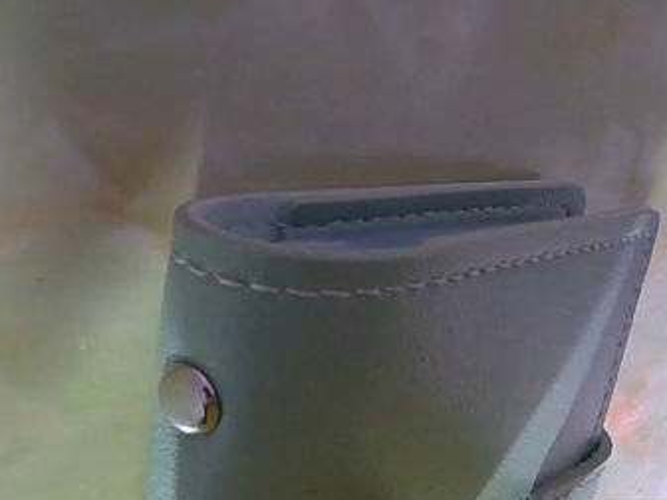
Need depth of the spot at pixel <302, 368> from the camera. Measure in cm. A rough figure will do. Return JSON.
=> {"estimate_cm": 7}
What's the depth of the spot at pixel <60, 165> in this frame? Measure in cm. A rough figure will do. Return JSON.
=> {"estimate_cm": 7}
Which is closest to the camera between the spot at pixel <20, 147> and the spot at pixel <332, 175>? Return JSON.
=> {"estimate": "spot at pixel <20, 147>"}
